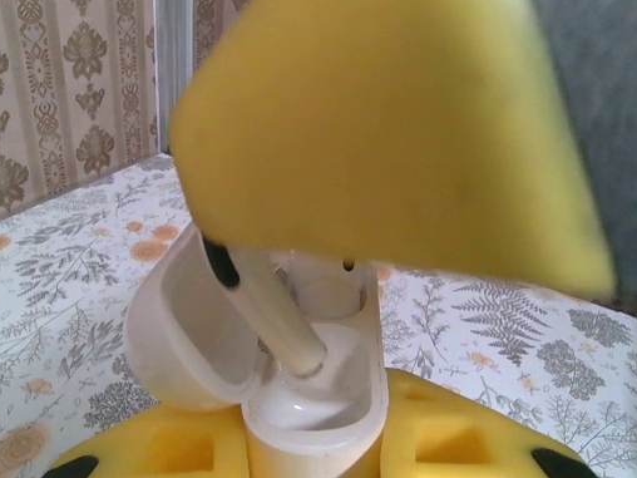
* **distance camera to the charging case seen at (312,419):** 6.9 cm.
* **the spot at (584,343) z-depth:** 49.7 cm.
* **viewer distance to the spot at (434,321):** 49.5 cm.
* **range to the spot at (153,47):** 71.3 cm.
* **distance camera to the spot at (344,330):** 8.4 cm.
* **depth of the spot at (24,197):** 60.6 cm.
* **more distant: the spot at (354,318) or the spot at (366,196):** The spot at (354,318).
* **3D dist the charging case seen at (312,419) to the spot at (354,318):** 2.3 cm.
